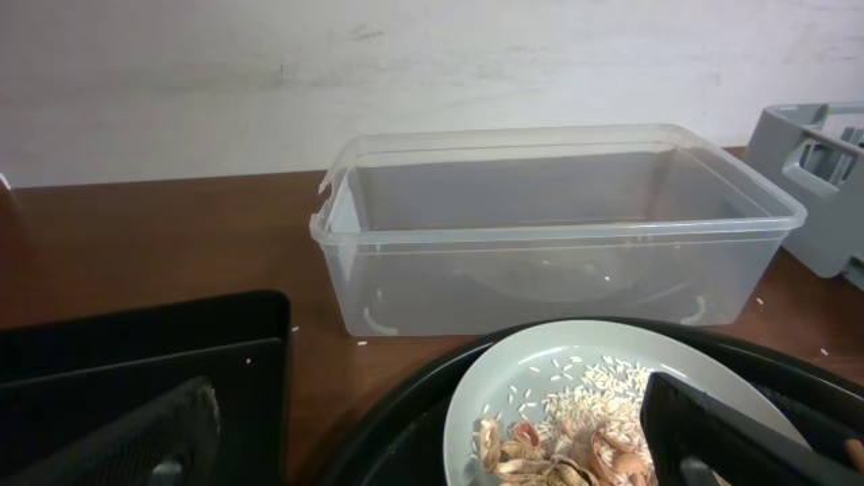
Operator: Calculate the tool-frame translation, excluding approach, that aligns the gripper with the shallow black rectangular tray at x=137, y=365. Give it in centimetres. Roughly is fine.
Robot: The gripper should go 22 cm to the left and 15 cm down.
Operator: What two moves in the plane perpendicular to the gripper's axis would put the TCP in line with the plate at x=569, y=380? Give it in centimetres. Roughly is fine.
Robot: In gripper coordinates, pointing the fingers straight at the plate at x=569, y=380 calls for a shift of 9 cm to the right and 13 cm down.
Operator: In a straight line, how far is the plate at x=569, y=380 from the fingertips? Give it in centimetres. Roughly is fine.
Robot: 22 cm, roughly.
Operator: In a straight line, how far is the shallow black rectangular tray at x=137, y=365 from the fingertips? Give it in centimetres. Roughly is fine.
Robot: 32 cm, roughly.
